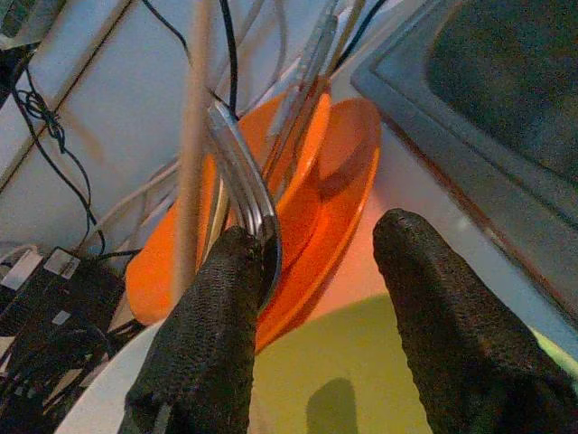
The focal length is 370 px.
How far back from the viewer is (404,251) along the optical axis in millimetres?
83

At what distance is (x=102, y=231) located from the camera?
493 millimetres

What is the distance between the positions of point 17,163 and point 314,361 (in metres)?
0.451

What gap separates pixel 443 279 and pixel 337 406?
0.094 m

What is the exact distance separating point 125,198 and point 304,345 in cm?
37.8

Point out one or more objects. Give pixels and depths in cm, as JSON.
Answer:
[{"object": "cutlery", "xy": [243, 171], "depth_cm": 10.7}, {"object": "orange bowl", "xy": [290, 146], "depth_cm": 22.9}, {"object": "orange plate", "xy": [347, 171], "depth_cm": 23.7}, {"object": "green plate", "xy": [362, 379], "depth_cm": 13.6}]

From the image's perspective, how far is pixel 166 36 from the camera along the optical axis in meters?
0.364

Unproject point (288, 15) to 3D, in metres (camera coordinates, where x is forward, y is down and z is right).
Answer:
(0.365, -0.207, -0.004)

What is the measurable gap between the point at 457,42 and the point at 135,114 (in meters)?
0.330

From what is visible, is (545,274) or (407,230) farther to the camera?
(545,274)

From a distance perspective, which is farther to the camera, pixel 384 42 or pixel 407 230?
pixel 384 42

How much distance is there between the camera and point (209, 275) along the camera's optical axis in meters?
0.075

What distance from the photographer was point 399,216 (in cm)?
9.1

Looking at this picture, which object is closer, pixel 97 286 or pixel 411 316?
pixel 411 316

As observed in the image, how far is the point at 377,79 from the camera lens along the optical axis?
0.991 feet

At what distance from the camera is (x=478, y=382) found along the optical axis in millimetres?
58

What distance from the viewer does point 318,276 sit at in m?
0.177

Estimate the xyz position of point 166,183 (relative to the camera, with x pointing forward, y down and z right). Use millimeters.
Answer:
(459, -46, -158)
